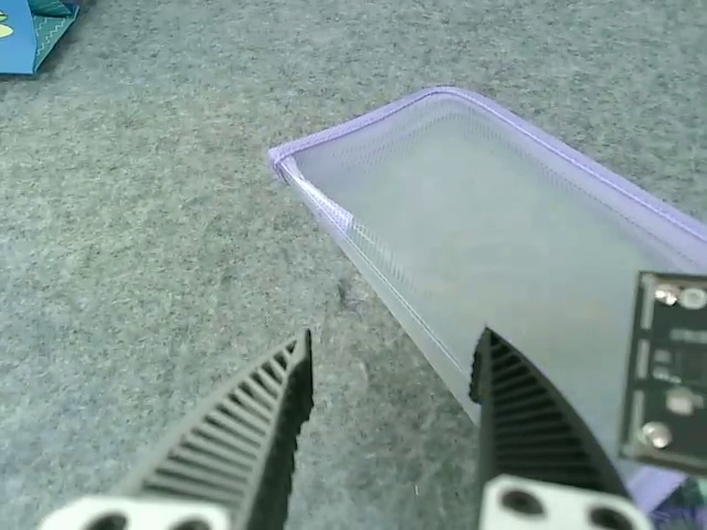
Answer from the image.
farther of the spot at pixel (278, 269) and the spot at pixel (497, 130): The spot at pixel (497, 130)
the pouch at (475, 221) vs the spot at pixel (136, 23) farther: The spot at pixel (136, 23)
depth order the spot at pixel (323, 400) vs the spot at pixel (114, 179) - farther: The spot at pixel (114, 179)
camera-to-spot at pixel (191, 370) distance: 8.9 in
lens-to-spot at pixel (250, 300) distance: 9.6 in
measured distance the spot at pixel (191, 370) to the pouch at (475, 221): 6.2 in
